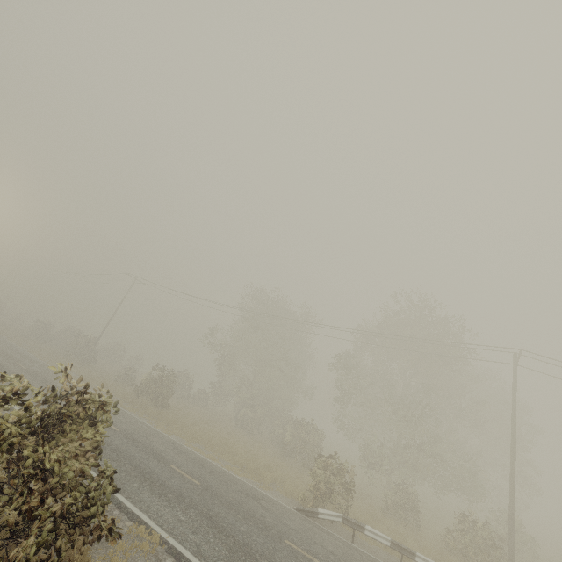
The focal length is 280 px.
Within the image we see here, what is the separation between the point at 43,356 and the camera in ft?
94.2

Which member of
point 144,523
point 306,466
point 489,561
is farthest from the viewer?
point 306,466

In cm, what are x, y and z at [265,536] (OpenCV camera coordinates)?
(-52, 869, 957)

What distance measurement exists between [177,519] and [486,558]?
15.2 meters

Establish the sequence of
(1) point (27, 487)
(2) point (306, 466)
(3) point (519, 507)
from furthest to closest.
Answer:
(3) point (519, 507)
(2) point (306, 466)
(1) point (27, 487)

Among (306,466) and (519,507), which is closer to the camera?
(306,466)

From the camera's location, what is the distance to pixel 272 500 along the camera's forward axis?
1313cm

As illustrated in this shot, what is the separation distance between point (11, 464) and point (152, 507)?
17.4 ft

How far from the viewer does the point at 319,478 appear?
558 inches

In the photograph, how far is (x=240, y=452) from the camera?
19.6 meters

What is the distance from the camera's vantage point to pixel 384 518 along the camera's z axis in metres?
16.4

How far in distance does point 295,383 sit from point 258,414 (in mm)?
7007

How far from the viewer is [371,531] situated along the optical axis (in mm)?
11922

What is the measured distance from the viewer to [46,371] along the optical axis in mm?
22375

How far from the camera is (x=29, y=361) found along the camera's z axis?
77.0 feet

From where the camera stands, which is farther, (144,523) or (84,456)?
(144,523)

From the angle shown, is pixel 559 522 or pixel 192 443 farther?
pixel 559 522
